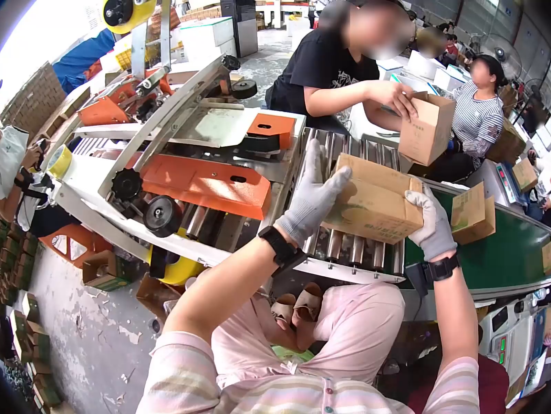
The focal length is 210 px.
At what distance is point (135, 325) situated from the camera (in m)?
0.830

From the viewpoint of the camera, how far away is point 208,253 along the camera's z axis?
1.510 feet

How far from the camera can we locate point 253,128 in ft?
1.730

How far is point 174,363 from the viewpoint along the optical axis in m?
0.169

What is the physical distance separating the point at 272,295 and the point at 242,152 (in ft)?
2.008

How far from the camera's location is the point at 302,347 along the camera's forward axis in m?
0.620

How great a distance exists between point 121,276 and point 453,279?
131.0 centimetres

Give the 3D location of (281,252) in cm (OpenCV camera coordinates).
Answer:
(0.9, 6.5, 30.1)

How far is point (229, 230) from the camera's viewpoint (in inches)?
23.70

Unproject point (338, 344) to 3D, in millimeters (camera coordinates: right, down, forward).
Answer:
(149, 324, 410)

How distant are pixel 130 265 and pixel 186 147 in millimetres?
823

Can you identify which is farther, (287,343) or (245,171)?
(287,343)

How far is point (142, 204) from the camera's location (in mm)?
366

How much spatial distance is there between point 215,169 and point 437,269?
1.631ft

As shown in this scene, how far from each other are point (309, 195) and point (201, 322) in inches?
9.34

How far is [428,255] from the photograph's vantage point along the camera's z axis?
0.292m

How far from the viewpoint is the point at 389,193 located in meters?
0.337

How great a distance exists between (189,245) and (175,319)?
242 millimetres

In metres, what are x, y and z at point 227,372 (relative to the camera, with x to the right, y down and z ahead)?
(-0.138, 0.455, 0.445)
